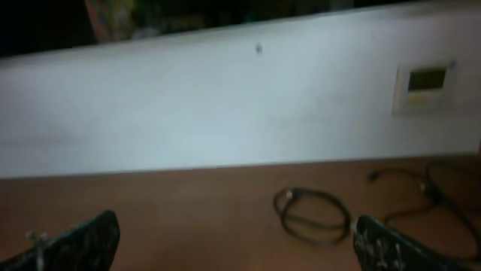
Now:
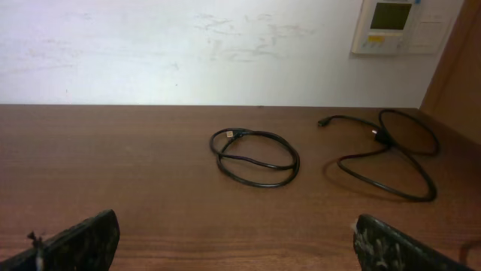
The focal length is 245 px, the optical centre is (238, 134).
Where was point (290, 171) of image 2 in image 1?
[342, 230]
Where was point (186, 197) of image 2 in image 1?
[260, 252]
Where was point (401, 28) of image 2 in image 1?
[440, 88]
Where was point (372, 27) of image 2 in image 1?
[410, 90]
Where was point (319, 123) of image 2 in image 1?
[369, 177]
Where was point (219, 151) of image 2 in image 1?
[282, 210]
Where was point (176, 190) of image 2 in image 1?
[253, 247]
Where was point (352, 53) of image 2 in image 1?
[394, 111]
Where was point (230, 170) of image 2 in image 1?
[291, 228]
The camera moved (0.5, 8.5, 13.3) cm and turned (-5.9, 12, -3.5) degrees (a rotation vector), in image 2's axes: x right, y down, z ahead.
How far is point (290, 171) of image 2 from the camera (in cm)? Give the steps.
In image 1: (342, 230)
Lens distortion: small
Without the rotation = (342, 230) rotated by (5.9, -12, 3.5) degrees = (279, 201)
Disparity in y = 201 − 171 = 30 px
Pixels from centre = 201 − 134 = 67 px
Depth = (focal length × move down − pixels from centre × move ahead) / disparity = (245 × 8.5 − 67 × 13.3) / 30 = (2082.5 − 891.1) / 30 = 1191.4 / 30 = 39.7 cm
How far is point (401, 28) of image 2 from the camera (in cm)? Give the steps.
In image 1: (440, 88)
Lens distortion: small
Without the rotation = (440, 88) rotated by (5.9, -12, 3.5) degrees = (371, 79)
Disparity in y = 79 − 28 = 51 px
Pixels from centre = 79 − 134 = -55 px
Depth = (focal length × move down − pixels from centre × move ahead) / disparity = (245 × 8.5 − (-55) × 13.3) / 51 = (2082.5 − (-731.5)) / 51 = 2814 / 51 = 55.2 cm
